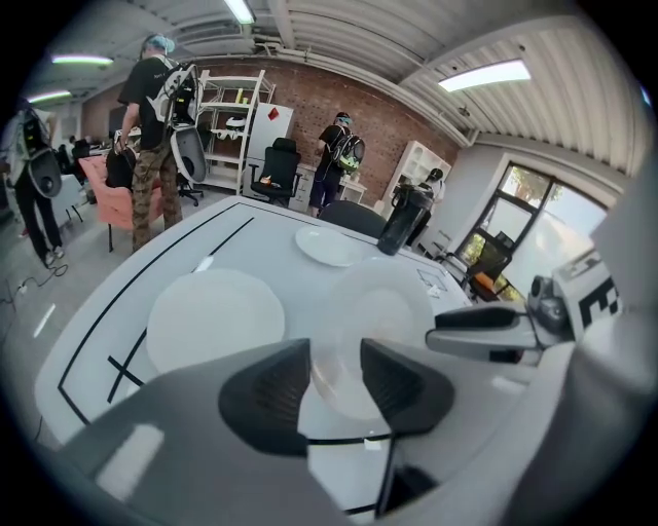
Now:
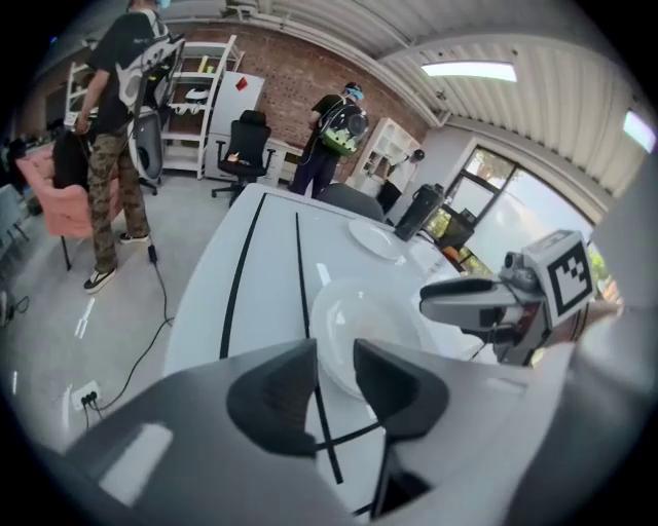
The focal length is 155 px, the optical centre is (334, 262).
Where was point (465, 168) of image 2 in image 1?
[499, 189]
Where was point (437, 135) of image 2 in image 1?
[468, 155]
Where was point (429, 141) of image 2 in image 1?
[460, 162]
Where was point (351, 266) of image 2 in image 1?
[266, 265]
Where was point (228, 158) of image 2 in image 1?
[261, 180]
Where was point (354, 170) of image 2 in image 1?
[384, 194]
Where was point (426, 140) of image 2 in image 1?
[457, 161]
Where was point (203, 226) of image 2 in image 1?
hidden
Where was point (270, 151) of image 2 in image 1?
[298, 175]
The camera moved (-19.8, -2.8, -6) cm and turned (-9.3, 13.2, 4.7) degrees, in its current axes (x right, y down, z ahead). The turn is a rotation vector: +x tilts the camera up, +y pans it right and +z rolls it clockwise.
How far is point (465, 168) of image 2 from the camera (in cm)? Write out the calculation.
Match in image 1: (499, 189)
Lens distortion: too large to triangulate
Depth by eye ≈ 224.2 cm
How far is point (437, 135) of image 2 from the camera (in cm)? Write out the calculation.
Match in image 1: (468, 155)
Lens distortion: too large to triangulate
Depth by eye ≈ 240.0 cm
